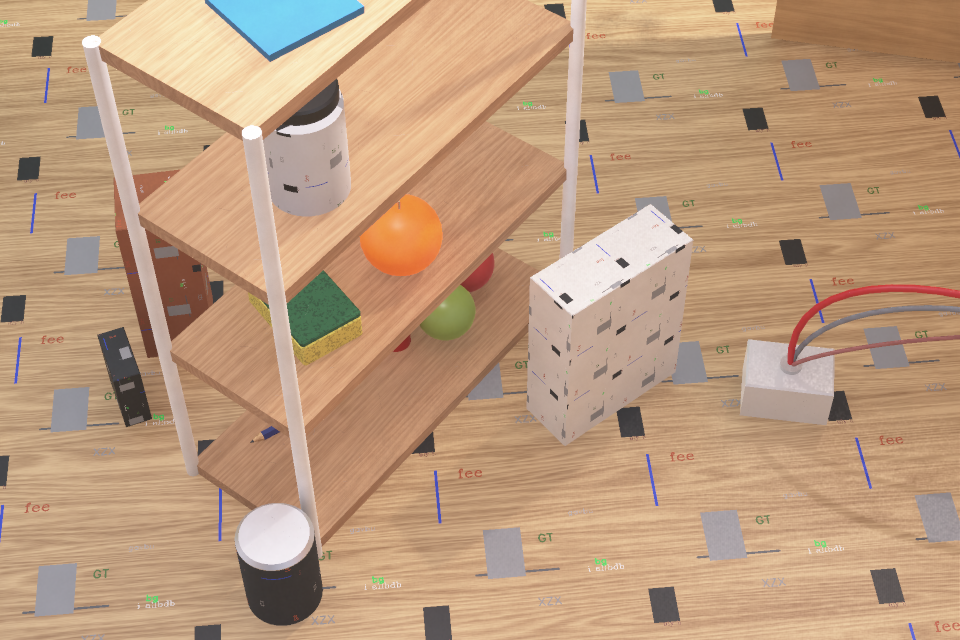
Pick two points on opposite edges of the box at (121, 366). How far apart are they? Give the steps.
Actual size: about 10.1 cm
Endpoints: (111, 331), (139, 422)
Size in pixels = sqrt((139 - 111)^2 + (422 - 331)^2) = 95 px
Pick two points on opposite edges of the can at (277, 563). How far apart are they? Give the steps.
Actual size: about 7.1 cm
Endpoints: (241, 571), (317, 556)
Size in pixels = sqrt((317 - 241)^2 + (571 - 556)^2) = 77 px
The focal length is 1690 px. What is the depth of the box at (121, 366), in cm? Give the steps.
Depth = focal length * actual size / size in pixels = 1690 * 10.1 / 95 = 179.7 cm
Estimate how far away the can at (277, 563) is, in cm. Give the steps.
Depth = focal length * actual size / size in pixels = 1690 * 7.1 / 77 = 155.8 cm
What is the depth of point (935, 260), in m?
1.927
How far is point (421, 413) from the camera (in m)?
1.773
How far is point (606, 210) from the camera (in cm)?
198.0
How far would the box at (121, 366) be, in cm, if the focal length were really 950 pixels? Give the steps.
Depth = focal length * actual size / size in pixels = 950 * 10.1 / 95 = 101.0 cm
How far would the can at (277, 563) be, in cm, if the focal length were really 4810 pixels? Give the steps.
Depth = focal length * actual size / size in pixels = 4810 * 7.1 / 77 = 443.5 cm
